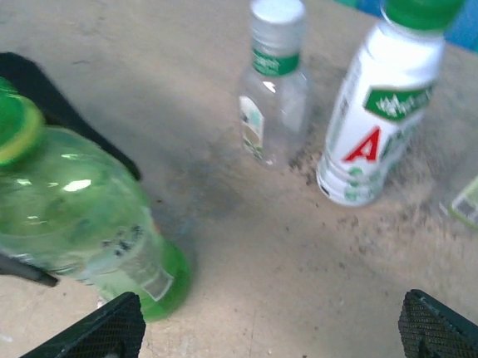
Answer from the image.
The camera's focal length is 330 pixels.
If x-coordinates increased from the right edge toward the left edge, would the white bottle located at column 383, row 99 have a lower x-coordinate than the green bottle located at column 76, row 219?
yes
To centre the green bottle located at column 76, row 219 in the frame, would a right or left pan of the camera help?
left
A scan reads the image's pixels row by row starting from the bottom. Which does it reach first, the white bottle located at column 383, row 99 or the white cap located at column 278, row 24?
the white bottle
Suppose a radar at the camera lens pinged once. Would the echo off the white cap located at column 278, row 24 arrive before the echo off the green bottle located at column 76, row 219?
no
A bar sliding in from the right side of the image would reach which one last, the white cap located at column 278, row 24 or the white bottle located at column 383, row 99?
the white cap
